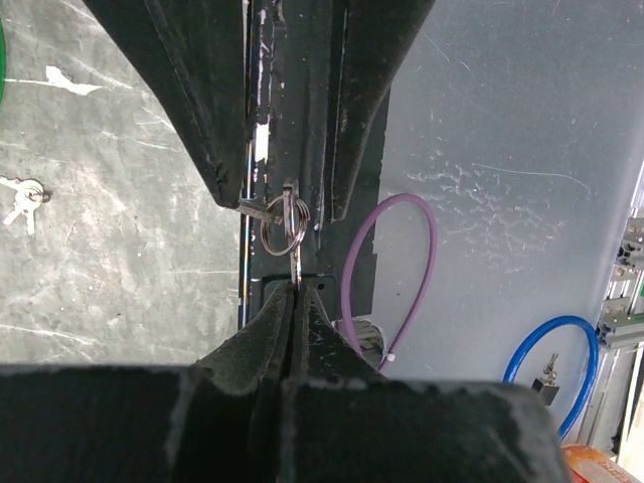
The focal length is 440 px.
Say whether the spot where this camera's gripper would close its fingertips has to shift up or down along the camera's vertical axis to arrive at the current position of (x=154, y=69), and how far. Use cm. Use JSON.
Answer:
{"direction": "up", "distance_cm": 5.0}

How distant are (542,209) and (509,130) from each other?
0.114 m

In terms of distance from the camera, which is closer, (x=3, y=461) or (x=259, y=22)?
(x=3, y=461)

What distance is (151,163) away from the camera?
0.327 meters

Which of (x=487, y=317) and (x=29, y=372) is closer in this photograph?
(x=29, y=372)

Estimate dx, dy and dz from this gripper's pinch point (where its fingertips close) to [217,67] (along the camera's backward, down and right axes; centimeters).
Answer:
(6.1, -5.4, -1.4)

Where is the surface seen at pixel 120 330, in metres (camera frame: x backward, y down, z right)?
(-0.355, 0.074, -0.167)

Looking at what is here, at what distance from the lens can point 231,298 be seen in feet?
1.266

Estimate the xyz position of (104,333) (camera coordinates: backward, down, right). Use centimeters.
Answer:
(-35.1, 7.5, -17.8)

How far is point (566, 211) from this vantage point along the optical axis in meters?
0.519

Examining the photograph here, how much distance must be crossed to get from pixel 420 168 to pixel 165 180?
23.1 centimetres

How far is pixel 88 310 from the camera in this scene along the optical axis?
13.41 inches

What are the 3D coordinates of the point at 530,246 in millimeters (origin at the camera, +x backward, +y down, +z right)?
(-512, 5, 246)

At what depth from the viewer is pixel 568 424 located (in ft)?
2.095

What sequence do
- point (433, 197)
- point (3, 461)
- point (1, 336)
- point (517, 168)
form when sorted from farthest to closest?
point (517, 168), point (433, 197), point (1, 336), point (3, 461)

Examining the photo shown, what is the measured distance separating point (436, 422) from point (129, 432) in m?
0.023

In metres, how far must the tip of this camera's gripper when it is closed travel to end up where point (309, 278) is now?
0.255

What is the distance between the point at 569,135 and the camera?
484 mm

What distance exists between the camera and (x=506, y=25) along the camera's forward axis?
40.9 cm

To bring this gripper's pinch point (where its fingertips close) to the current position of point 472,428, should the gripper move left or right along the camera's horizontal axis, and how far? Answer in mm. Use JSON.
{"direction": "right", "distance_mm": 19}

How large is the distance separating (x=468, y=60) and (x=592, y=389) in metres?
0.544

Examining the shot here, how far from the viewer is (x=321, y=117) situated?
36.8 centimetres

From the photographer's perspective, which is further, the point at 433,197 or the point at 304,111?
the point at 433,197

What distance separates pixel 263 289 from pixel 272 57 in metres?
0.193

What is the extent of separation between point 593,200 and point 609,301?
173 millimetres

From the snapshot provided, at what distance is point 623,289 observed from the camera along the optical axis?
0.619m

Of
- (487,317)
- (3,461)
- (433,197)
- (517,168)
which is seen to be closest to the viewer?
(3,461)
